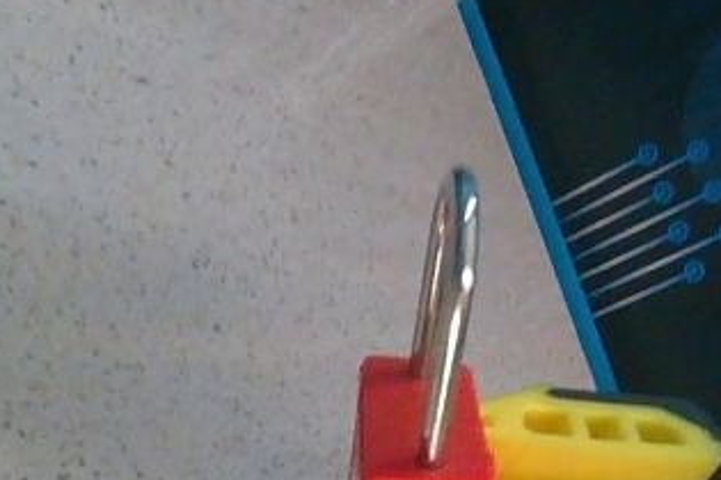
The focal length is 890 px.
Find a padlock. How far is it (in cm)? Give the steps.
Location: (422, 476)
Endpoints: (355, 428), (486, 445)
Size in pixels = sqrt((486 - 355)^2 + (445 - 428)^2) = 132 px
Actual size: about 2.1 cm
Depth = focal length * actual size / size in pixels = 890 * 2.1 / 132 = 14.2 cm
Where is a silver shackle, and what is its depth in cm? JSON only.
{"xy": [447, 282], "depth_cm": 12.9}
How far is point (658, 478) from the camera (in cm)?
17.7
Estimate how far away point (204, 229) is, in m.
0.420
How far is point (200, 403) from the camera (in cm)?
37.9
